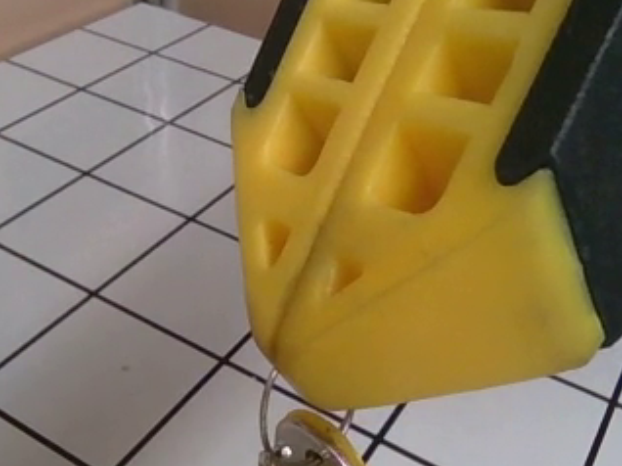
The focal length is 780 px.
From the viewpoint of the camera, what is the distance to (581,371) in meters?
0.457

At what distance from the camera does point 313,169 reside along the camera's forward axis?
0.326 ft

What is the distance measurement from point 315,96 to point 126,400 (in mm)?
341

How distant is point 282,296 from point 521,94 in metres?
0.037

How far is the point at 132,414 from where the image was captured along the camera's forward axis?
0.404 m

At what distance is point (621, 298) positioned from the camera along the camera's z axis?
9.8 centimetres

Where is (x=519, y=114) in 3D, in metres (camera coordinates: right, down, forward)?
(0.022, -0.012, 0.082)

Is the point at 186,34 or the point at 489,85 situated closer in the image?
the point at 489,85

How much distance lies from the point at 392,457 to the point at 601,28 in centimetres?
34.4

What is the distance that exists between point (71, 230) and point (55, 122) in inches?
6.12

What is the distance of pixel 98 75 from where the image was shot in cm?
72.2

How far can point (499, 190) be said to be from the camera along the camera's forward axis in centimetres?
8.1

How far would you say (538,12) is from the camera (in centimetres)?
8.6

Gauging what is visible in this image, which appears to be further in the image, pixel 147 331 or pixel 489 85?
pixel 147 331

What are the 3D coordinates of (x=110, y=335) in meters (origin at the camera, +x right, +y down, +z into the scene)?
(-0.118, 0.061, 0.451)

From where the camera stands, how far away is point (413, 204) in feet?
0.318

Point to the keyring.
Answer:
[288, 463]

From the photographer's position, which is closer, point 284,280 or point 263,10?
point 284,280
